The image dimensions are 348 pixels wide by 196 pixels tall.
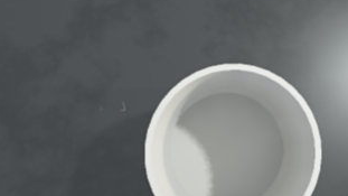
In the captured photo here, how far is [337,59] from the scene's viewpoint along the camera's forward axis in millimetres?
286

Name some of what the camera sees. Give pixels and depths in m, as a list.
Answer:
- mug (234, 155): 0.281 m

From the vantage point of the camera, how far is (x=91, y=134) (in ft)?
0.976

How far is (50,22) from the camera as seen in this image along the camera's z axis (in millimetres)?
312

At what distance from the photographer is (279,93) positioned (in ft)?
0.705

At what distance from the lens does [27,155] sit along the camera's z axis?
0.985 ft

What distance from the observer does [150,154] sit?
19.8cm

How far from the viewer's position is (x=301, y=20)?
29.3cm
